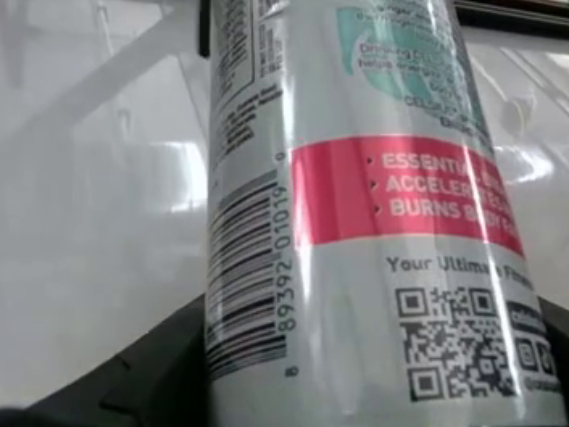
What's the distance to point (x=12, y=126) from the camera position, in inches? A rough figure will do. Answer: 11 inches.
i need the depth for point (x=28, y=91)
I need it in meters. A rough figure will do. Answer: 0.31 meters.
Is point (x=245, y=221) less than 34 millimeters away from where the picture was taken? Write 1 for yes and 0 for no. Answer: 0
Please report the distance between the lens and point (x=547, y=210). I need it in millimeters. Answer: 333 millimeters.
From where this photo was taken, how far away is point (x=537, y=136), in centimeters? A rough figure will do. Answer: 41 centimeters.
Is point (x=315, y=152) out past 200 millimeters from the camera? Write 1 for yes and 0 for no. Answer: 0
